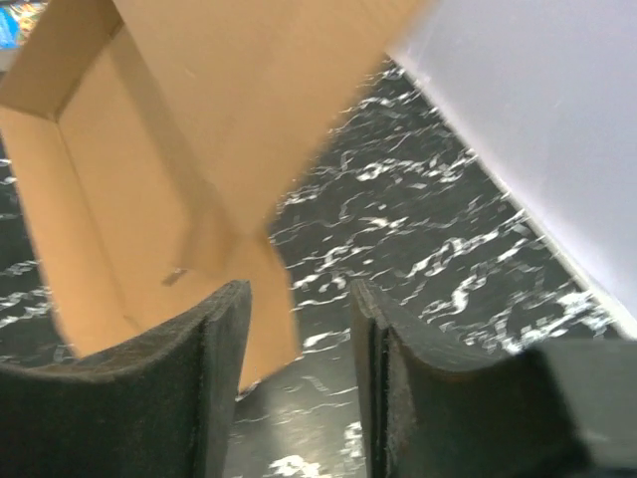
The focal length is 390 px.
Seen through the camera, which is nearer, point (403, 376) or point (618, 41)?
point (403, 376)

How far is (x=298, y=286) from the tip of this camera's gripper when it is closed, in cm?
31.9

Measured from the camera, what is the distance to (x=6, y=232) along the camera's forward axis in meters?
0.453

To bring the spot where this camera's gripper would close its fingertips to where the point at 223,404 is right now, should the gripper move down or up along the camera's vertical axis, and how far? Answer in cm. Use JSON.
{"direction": "down", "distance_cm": 3.1}

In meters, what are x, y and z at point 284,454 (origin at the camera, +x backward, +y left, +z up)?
(-0.374, 0.034, -0.204)

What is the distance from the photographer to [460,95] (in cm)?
63.8

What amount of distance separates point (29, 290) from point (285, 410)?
1.007 feet

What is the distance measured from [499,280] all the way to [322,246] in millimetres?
233

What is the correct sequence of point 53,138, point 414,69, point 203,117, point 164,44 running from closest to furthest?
1. point 203,117
2. point 164,44
3. point 53,138
4. point 414,69

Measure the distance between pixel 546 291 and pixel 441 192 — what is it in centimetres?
19.2

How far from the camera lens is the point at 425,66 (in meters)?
0.688

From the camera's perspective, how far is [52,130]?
422 mm

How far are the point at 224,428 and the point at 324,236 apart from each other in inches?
15.58

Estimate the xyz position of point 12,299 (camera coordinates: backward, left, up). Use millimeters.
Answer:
(-415, 329, -61)

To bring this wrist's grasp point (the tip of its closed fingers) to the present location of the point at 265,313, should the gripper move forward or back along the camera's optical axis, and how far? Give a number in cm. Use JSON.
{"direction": "forward", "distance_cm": 12.2}

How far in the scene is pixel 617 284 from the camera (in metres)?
0.505

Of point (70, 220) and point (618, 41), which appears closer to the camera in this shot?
point (70, 220)

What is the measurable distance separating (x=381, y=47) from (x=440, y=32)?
0.553m

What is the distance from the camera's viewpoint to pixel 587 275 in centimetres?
52.4

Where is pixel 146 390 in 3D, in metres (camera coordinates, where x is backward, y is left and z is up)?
(-0.063, 0.028, -0.024)

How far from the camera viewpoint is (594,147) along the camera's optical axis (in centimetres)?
48.3

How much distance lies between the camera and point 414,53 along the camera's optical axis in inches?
27.59

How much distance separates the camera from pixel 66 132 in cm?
42.5

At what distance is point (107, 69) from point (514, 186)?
1.805 ft

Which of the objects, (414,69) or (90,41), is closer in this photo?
(90,41)

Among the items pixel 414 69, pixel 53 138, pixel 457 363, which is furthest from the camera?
pixel 414 69

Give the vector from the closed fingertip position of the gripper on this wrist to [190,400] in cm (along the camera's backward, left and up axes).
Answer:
(6.5, 2.0, -1.8)
